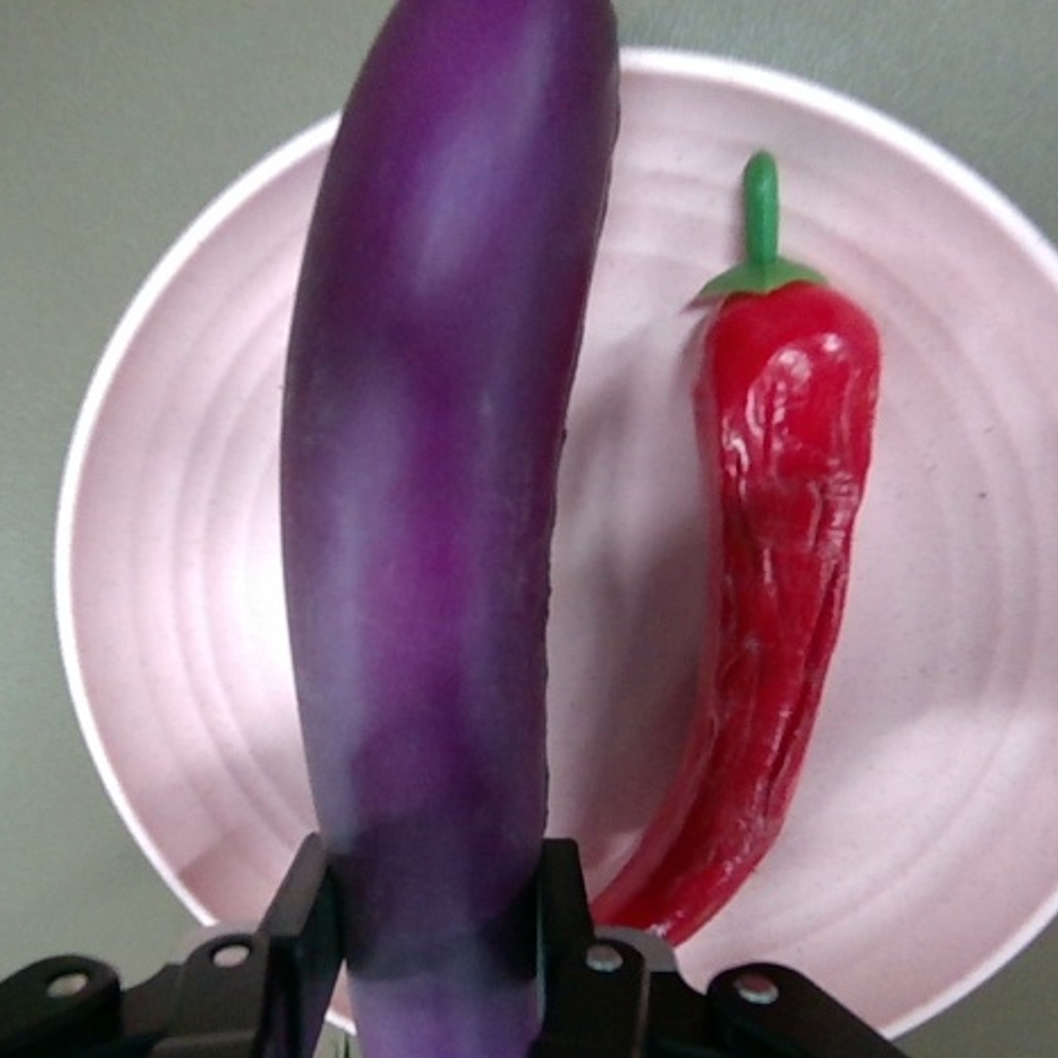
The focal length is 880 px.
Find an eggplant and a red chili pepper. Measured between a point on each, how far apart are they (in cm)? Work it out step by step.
Eggplant: at (465, 186), depth ≈ 10.2 cm
Red chili pepper: at (787, 390), depth ≈ 14.1 cm
Offset across the image ≈ 5.3 cm
Depth offset = 14.1 - 10.2 = 3.9 cm
Straight-line distance = sqrt(offset across the image^2 + depth offset^2) = sqrt(5.3^2 + 3.9^2) = 6.6 cm
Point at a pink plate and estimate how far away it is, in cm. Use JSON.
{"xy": [982, 746], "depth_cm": 16.6}
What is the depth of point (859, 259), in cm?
14.4
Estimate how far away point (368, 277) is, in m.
0.10
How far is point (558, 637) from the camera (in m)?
0.18
